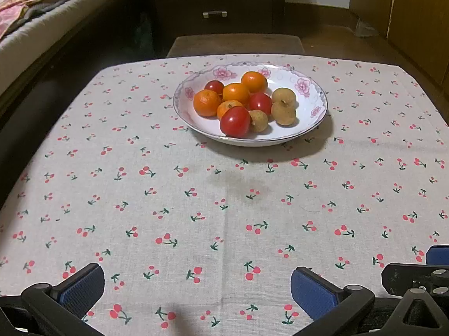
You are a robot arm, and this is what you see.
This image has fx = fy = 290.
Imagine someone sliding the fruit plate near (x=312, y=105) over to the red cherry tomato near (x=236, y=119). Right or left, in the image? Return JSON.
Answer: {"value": "left"}
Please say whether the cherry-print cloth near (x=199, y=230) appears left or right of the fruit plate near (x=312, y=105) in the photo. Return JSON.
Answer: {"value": "left"}
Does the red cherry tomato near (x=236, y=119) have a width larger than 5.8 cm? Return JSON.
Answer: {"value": false}
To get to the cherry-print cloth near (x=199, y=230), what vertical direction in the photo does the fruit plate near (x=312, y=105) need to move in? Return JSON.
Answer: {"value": "down"}
